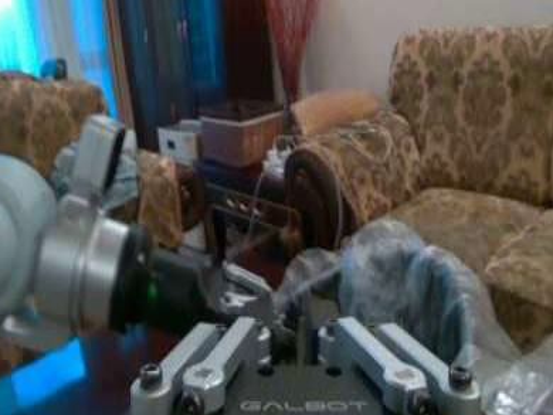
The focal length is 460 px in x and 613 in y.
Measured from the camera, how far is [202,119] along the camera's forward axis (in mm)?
2560

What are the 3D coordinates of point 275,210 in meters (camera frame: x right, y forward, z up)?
(-0.007, 2.231, -0.006)

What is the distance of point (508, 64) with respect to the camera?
180.3cm

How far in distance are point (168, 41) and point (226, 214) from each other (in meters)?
1.477

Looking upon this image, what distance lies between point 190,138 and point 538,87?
1876 millimetres

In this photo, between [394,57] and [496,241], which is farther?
[394,57]

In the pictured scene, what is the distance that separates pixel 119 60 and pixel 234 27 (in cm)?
167.5

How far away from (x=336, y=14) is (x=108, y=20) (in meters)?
2.348

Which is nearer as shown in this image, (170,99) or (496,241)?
(496,241)

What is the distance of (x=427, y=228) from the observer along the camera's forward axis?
1.652 meters

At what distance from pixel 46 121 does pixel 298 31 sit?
1.493 metres

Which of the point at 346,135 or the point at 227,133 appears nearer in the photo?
the point at 346,135

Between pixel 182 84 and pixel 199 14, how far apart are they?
19.07 inches

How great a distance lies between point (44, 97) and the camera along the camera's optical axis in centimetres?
199.2

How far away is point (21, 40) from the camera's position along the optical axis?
369.9 cm

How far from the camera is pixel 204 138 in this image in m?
2.614

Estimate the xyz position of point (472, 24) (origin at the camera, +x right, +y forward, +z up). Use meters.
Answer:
(0.920, 2.145, 0.646)

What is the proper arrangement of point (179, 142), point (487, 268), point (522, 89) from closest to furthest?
1. point (487, 268)
2. point (522, 89)
3. point (179, 142)

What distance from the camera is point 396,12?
2418 mm

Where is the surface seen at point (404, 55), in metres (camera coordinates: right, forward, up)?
(0.591, 2.117, 0.529)

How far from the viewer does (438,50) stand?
2.003m

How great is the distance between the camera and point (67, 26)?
3.863 metres

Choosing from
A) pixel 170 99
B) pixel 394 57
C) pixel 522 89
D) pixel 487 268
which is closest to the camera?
pixel 487 268
